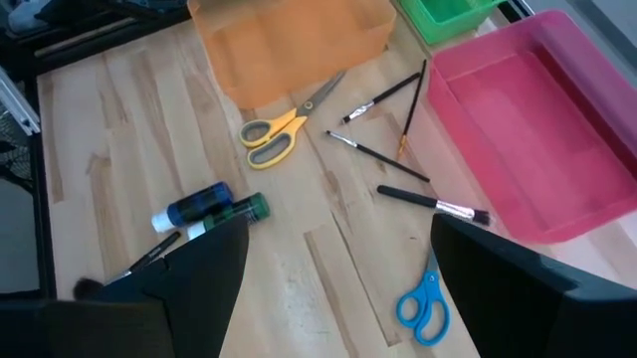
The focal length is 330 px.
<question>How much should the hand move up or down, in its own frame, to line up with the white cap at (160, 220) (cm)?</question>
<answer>13.7 cm down</answer>
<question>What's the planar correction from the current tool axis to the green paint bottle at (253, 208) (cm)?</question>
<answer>8.7 cm left, then 11.9 cm down</answer>
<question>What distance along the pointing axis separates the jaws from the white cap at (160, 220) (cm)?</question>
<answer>about 26.2 cm</answer>
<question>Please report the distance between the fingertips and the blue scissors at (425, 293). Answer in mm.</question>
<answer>about 306 mm</answer>
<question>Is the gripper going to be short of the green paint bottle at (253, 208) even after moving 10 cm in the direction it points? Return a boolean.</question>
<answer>true</answer>
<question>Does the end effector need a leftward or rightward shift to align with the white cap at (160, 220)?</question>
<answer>left</answer>
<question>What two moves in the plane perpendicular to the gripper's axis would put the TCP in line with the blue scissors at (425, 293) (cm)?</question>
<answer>11.3 cm right, then 19.9 cm down</answer>
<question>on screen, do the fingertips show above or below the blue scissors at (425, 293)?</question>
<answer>above</answer>
